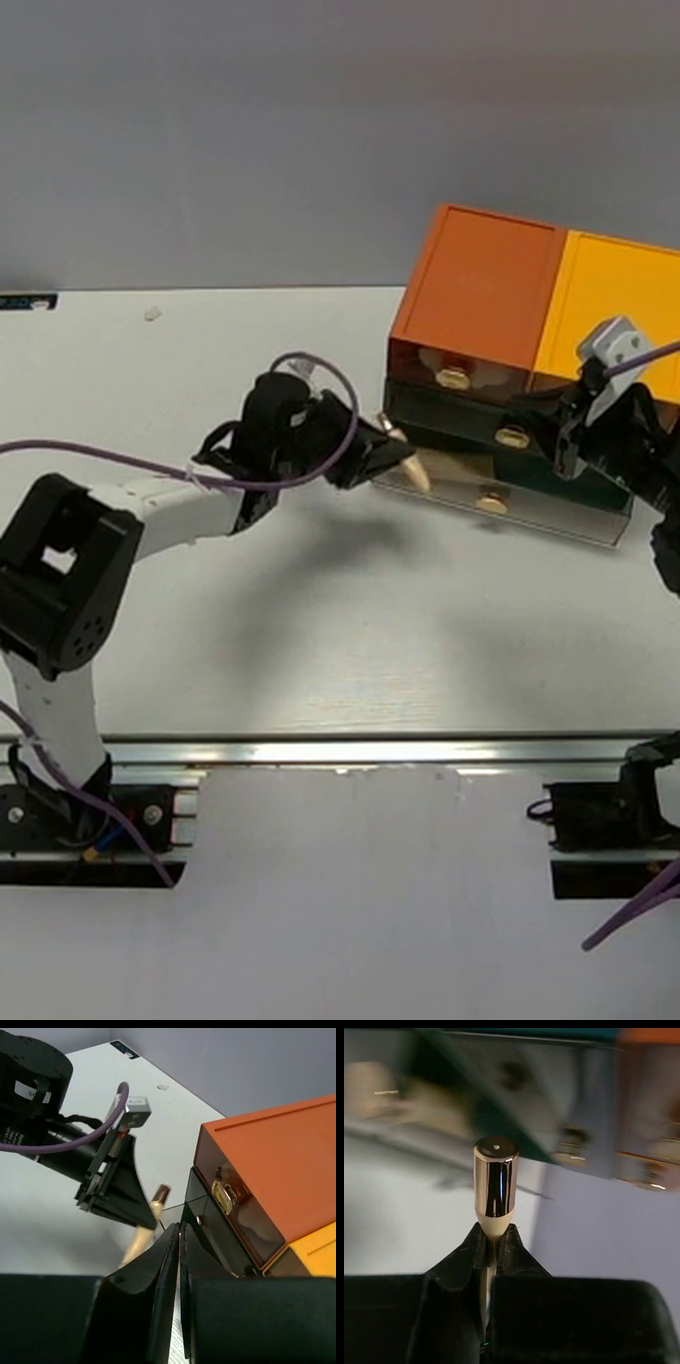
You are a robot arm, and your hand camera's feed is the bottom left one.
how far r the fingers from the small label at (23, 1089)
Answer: 21.4cm
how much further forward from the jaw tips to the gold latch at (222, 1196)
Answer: 11.5cm
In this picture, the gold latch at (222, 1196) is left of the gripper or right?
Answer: right
